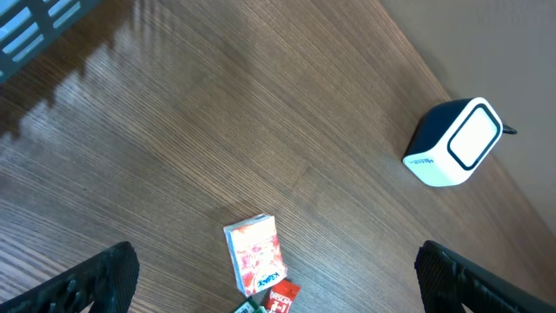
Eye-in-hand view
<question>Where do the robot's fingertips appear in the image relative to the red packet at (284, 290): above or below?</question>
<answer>Above.</answer>
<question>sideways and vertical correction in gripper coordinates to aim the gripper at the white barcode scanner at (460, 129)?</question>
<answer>254 millimetres right, 65 millimetres down.</answer>
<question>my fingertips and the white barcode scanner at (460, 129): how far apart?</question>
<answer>397 millimetres.</answer>
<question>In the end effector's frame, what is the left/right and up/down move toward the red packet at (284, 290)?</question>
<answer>6 millimetres right, 219 millimetres down.</answer>
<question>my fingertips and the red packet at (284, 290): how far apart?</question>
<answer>272 millimetres.</answer>
